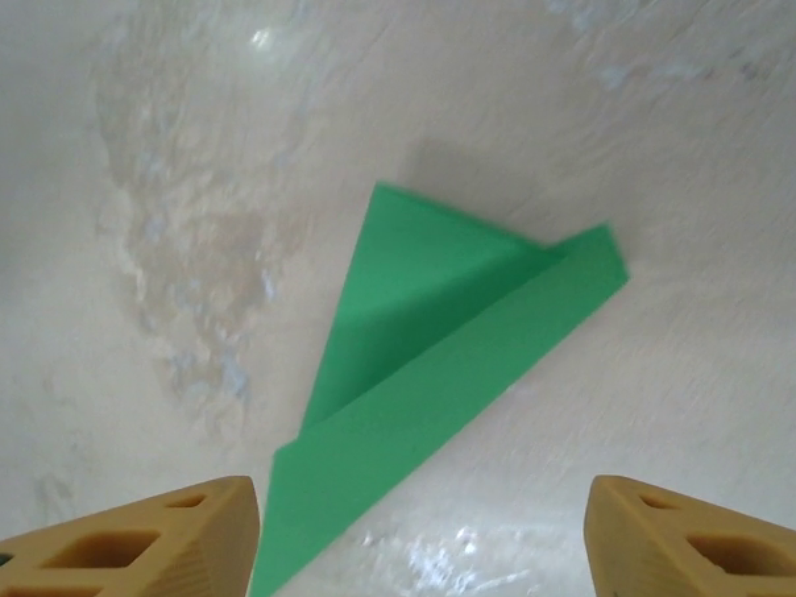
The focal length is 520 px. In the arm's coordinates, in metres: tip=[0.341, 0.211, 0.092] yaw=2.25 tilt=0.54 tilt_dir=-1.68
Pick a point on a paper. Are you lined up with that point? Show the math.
Paper: pixel (455, 303)
Where the gripper would land: (521, 398)
Error right in the picture ≈ -0.022 m
Error up in the picture ≈ 0.030 m
Picture right, in the arm's axes = (cos(yaw), sin(yaw)) = (cos(2.25), sin(2.25)) = (-0.628, 0.778)
Picture up, in the arm's axes = (-sin(yaw), cos(yaw)) = (-0.778, -0.628)
Move = error right × picture right + error up × picture up = -0.022 × (-0.628, 0.778) + 0.030 × (-0.778, -0.628) = (-0.010, -0.036) m
New position = tip + move = (0.341, 0.211) + (-0.010, -0.036) = (0.331, 0.175) m
Length of the move = √((-0.010)² + (-0.036)²) = 0.037 m
Lined up (within 0.02 m)? 0.037 ≥ 0.02, so no
